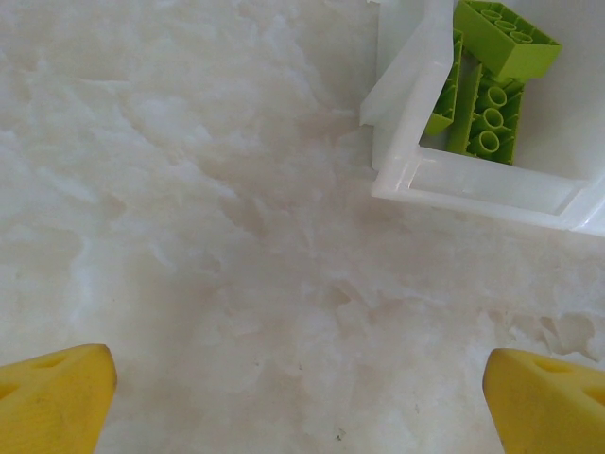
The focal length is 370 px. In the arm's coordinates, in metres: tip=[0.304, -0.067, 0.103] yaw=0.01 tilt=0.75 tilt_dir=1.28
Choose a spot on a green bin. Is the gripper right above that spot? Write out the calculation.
Green bin: at (473, 189)
Spot straight below the gripper: (247, 347)
Gap right in the picture ≈ 0.103 m
Gap up in the picture ≈ 0.076 m
Picture right, in the arm's axes = (cos(yaw), sin(yaw)) = (cos(0.01), sin(0.01)) = (1.000, 0.010)
Picture up, in the arm's axes = (-sin(yaw), cos(yaw)) = (-0.010, 1.000)
Move = gap right × picture right + gap up × picture up = 0.103 × (1.000, 0.010) + 0.076 × (-0.010, 1.000) = (0.102, 0.077) m
Target = tip + move = (0.304, -0.067) + (0.102, 0.077) = (0.406, 0.010) m
Distance to move = √(0.102² + 0.077²) = 0.128 m
Lined up (within 0.02 m)? 0.128 ≥ 0.02, so no
